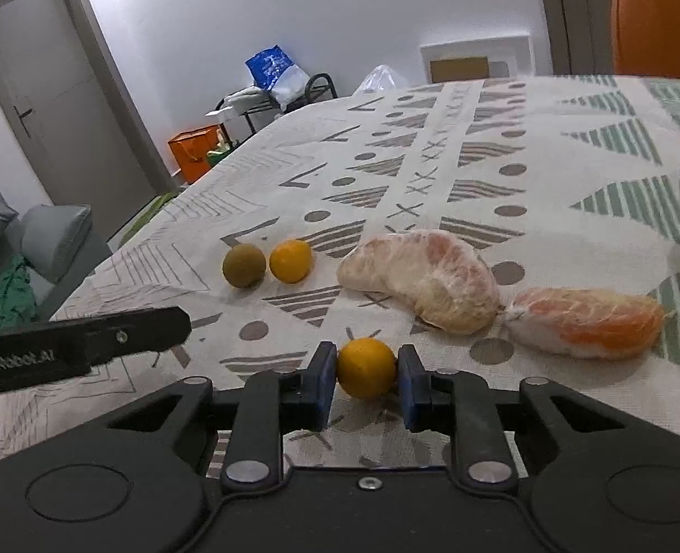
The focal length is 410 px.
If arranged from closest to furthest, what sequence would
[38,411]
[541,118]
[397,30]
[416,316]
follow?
[416,316] < [38,411] < [541,118] < [397,30]

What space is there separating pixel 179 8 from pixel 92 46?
71.1 centimetres

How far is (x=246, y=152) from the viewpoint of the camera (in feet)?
1.500

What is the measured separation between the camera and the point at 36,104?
1.824 metres

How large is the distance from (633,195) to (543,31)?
1.449 m

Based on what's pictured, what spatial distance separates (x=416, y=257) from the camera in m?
0.198

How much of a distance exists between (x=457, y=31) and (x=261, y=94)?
3.145ft

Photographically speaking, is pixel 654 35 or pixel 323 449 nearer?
pixel 323 449

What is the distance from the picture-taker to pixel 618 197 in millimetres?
193

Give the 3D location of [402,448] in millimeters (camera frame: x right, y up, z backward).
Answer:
(22, -64, -144)

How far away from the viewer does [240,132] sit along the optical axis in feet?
6.889

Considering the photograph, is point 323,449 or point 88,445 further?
point 323,449

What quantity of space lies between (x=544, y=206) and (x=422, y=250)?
0.081m

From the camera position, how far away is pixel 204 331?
0.766 ft

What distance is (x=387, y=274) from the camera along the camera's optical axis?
205 millimetres

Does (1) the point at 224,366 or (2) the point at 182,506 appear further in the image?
(1) the point at 224,366

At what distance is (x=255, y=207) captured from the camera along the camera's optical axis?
32.7cm

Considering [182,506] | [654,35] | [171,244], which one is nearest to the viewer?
[182,506]

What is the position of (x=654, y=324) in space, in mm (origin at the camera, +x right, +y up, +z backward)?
(120, -20, -124)

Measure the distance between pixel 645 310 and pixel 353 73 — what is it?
6.009 feet

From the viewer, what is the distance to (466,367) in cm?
16.1

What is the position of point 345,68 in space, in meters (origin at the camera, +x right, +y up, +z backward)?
(0.013, 0.937, -1.702)

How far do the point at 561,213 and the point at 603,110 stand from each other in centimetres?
15.8
